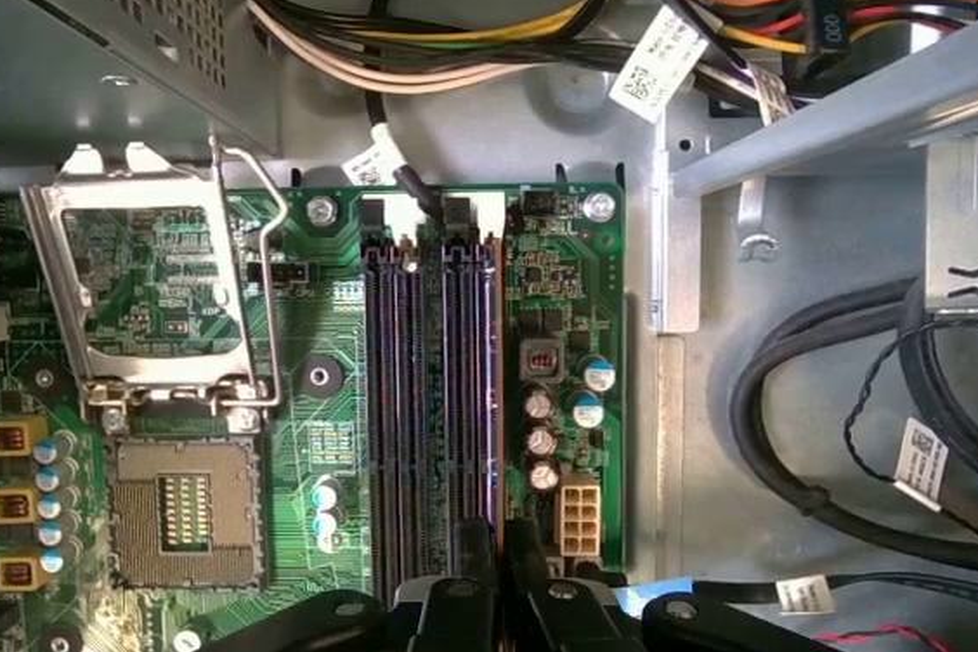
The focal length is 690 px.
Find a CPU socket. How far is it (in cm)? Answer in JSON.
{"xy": [181, 503], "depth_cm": 18.5}
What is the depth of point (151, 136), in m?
0.150
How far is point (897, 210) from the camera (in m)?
0.189
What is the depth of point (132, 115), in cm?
13.3
